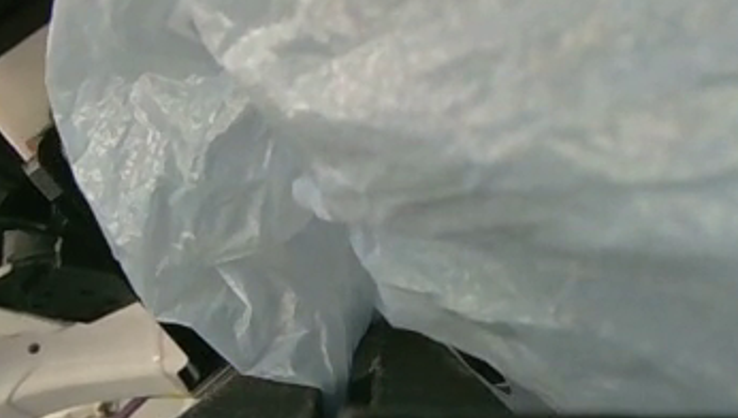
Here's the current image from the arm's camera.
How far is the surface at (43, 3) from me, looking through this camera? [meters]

0.210 meters

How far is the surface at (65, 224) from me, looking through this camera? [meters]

0.331 meters

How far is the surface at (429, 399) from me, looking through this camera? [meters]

0.088 meters

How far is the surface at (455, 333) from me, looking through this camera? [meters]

0.109 meters

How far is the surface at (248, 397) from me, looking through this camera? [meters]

0.090 meters

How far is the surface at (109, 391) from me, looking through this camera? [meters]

0.534 meters

